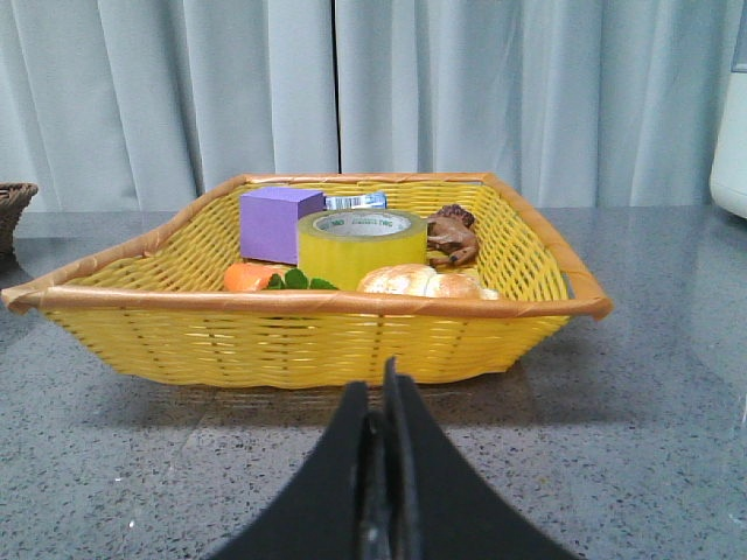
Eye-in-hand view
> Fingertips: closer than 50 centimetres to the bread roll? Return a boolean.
true
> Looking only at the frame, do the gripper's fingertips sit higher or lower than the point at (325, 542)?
higher
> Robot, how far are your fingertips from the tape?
31.6 centimetres
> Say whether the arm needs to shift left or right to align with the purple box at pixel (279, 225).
left
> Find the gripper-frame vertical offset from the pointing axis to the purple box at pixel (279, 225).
7.6 centimetres down
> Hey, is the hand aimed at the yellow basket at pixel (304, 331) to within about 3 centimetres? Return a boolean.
false
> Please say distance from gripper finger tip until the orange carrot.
27.9 centimetres
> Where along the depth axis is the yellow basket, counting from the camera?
27.7 centimetres
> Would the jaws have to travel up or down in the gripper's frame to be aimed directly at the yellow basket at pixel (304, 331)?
down
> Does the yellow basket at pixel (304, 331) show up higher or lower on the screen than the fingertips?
higher
